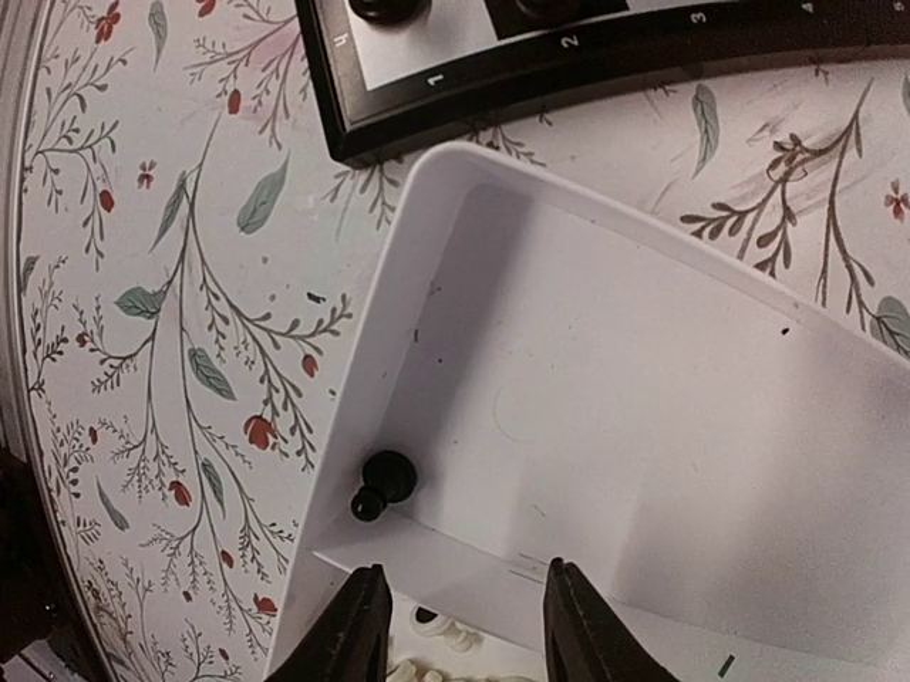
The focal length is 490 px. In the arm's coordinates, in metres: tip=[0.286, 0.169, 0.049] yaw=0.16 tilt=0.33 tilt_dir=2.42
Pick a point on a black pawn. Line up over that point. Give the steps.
Black pawn: pixel (390, 475)
Where the gripper would land: (493, 494)
Offset right in the image ≈ -0.028 m
Offset up in the image ≈ 0.008 m
Image right, in the arm's axes = (cos(yaw), sin(yaw)) = (cos(0.16), sin(0.16)) = (0.987, 0.159)
Image up, in the arm's axes = (-sin(yaw), cos(yaw)) = (-0.159, 0.987)
Move = offset right × image right + offset up × image up = -0.028 × (0.987, 0.159) + 0.008 × (-0.159, 0.987) = (-0.029, 0.003) m
New position = tip + move = (0.286, 0.169) + (-0.029, 0.003) = (0.257, 0.172) m
Length of the move = √((-0.029)² + 0.003²) = 0.029 m
Already lined up (within 0.02 m)? 0.029 ≥ 0.02, so no
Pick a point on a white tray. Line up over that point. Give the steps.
White tray: pixel (607, 398)
Where the gripper would land: (493, 494)
Offset right in the image ≈ 0.030 m
Offset up in the image ≈ 0.030 m
Image right, in the arm's axes = (cos(yaw), sin(yaw)) = (cos(0.16), sin(0.16)) = (0.987, 0.159)
Image up, in the arm's axes = (-sin(yaw), cos(yaw)) = (-0.159, 0.987)
Move = offset right × image right + offset up × image up = 0.030 × (0.987, 0.159) + 0.030 × (-0.159, 0.987) = (0.025, 0.034) m
New position = tip + move = (0.286, 0.169) + (0.025, 0.034) = (0.311, 0.203) m
Length of the move = √(0.025² + 0.034²) = 0.042 m
Already lined up (within 0.02 m)? 0.042 ≥ 0.02, so no
